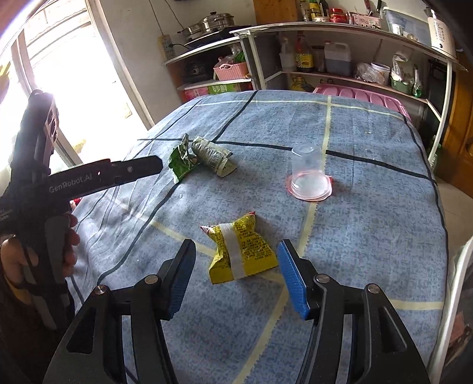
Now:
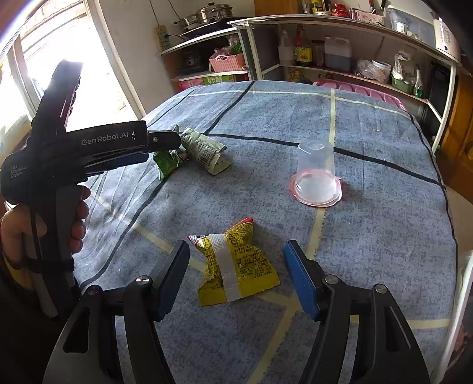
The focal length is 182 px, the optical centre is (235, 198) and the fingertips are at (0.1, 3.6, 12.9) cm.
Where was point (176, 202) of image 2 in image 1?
[189, 201]
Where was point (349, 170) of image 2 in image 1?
[340, 169]
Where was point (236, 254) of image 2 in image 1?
[241, 238]
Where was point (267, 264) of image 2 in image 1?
[267, 248]
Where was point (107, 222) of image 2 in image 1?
[125, 220]
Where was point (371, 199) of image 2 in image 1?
[358, 193]
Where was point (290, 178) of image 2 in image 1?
[287, 178]
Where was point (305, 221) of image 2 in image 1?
[299, 213]
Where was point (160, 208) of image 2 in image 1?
[175, 207]
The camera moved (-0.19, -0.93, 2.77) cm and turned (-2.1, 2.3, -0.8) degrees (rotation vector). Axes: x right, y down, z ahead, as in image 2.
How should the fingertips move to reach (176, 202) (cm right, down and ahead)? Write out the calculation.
Same point in image 1: (189, 201)
Lens distortion: small
With the camera's turn undone = (189, 201) rotated by (2.1, -2.3, 0.8) degrees = (181, 194)
Shift in y = 194 - 202 = -8 px, too small to triangulate
Estimated depth ≈ 17.4 cm
Right of the camera ≈ -5.8 cm
Down from the camera ≈ 0.4 cm
Offset = (right, down, depth) - fingertips = (-5.8, 0.4, 17.4) - (0.1, 3.6, 12.9) = (-5.9, -3.2, 4.5) cm
Between the fingers? no
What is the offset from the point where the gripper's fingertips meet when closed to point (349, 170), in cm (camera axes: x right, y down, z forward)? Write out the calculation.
Same point in image 1: (340, 169)
Lens distortion: too large to triangulate
Estimated depth ≈ 15.0 cm
Right of the camera ≈ 11.1 cm
Down from the camera ≈ -2.8 cm
Offset = (right, down, depth) - fingertips = (11.1, -2.8, 15.0) - (0.1, 3.6, 12.9) = (11.0, -6.4, 2.1) cm
Between the fingers? no
